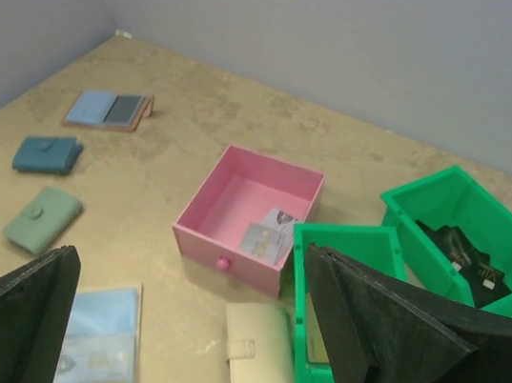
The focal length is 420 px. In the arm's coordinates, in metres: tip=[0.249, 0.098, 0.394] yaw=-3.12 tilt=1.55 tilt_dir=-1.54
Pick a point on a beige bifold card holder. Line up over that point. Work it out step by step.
Beige bifold card holder: pixel (259, 340)
Where the gripper would land: below the image
Offset right in the image ~ 0.031 m
Offset up in the image ~ 0.116 m
Image right, in the arm's axes = (cos(yaw), sin(yaw)) = (cos(-3.12), sin(-3.12)) = (-1.000, -0.022)
Image up, in the arm's axes = (-sin(yaw), cos(yaw)) = (0.022, -1.000)
Move = offset right * image right + offset up * image up = 0.031 * (-1.000, -0.022) + 0.116 * (0.022, -1.000) = (-0.028, -0.117) m
Target = tip + move = (0.249, 0.098) + (-0.028, -0.117) = (0.221, -0.019) m
Length of the move = sqrt((-0.028)**2 + (-0.117)**2) = 0.120 m
Lined up before the move (within 0.02 m)? 0.120 >= 0.02, so no
